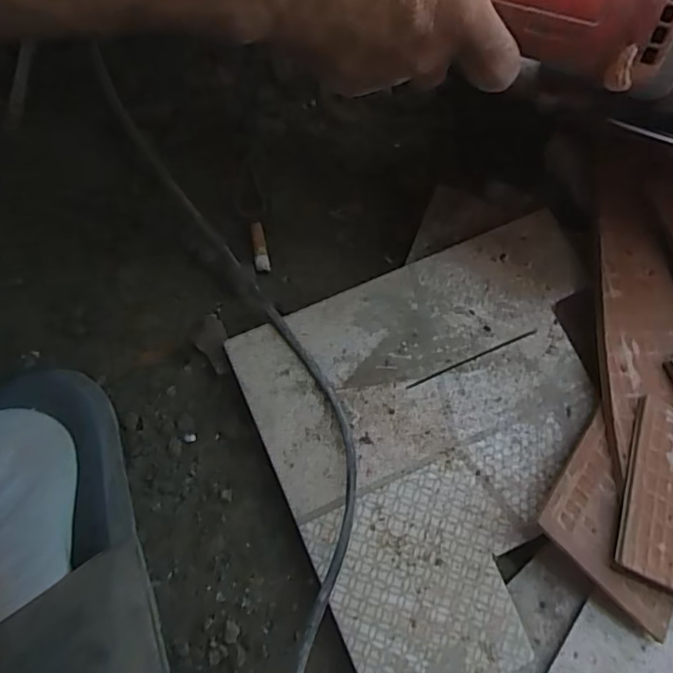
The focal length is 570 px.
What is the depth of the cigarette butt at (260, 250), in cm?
41.0
